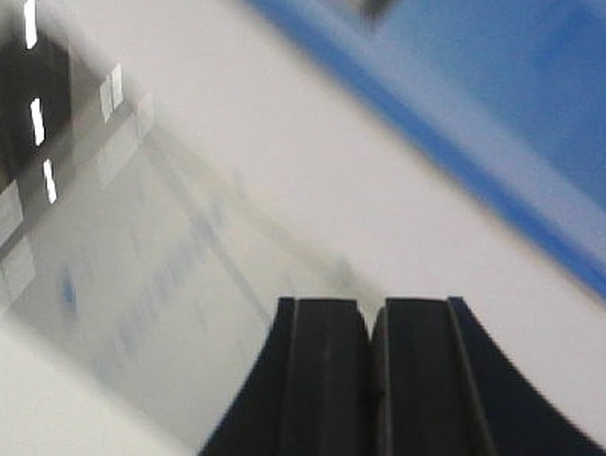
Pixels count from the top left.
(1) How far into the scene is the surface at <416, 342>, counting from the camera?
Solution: About 10.1 cm
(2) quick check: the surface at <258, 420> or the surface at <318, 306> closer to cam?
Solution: The surface at <258, 420>
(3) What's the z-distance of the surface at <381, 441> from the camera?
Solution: About 8.6 cm
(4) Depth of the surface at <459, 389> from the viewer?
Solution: About 9.2 cm
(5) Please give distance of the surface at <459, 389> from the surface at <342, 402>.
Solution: About 1.4 cm
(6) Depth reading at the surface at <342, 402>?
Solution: About 9.1 cm
